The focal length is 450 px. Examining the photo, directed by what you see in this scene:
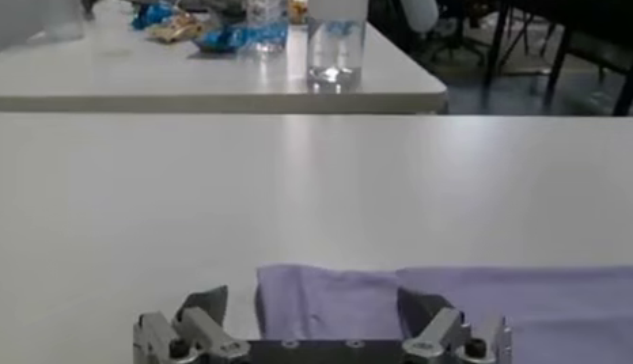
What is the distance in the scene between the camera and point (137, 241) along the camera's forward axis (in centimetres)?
26.3

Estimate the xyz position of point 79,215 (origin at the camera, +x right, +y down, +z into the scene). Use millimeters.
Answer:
(-156, 22, 282)

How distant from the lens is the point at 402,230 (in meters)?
0.286

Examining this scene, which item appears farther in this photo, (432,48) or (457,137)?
(432,48)

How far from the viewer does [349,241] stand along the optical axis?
0.274 meters

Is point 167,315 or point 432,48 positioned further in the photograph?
point 432,48

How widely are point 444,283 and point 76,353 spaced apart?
18.6 cm

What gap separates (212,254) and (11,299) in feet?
0.345

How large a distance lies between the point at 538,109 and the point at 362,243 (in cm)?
287.8

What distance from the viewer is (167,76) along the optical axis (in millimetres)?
534

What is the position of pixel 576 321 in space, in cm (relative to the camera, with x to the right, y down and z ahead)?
(12.8, 6.9, 22.7)

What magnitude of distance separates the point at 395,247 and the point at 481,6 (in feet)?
11.763

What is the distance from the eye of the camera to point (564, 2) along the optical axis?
228.4 centimetres

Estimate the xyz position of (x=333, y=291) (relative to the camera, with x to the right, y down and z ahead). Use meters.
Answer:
(0.009, 0.057, 0.235)

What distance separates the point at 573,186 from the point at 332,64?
0.948 feet

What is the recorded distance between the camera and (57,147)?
0.362 metres

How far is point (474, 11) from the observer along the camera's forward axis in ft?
11.394

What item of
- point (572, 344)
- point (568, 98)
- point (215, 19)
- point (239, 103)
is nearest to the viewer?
point (572, 344)

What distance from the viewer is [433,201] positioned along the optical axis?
0.317 meters

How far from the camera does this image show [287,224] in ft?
0.937

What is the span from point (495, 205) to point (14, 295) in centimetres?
29.9

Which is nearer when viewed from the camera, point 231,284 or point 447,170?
point 231,284

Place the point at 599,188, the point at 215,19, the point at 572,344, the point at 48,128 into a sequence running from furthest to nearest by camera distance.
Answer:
the point at 215,19 → the point at 48,128 → the point at 599,188 → the point at 572,344
